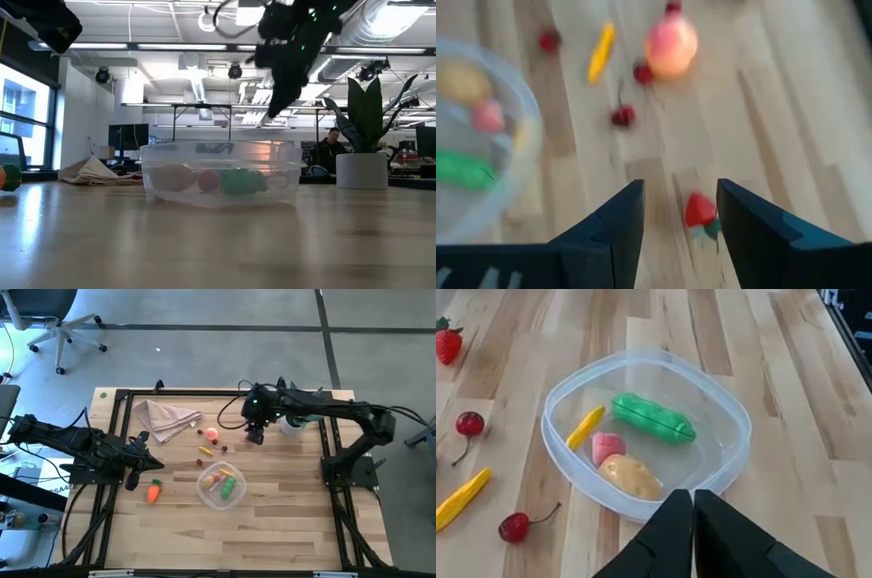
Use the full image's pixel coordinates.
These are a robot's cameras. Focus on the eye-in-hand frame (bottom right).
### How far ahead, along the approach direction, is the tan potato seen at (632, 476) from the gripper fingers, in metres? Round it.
0.22

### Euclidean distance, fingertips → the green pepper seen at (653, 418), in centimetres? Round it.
29

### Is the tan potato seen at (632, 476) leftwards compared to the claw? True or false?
True

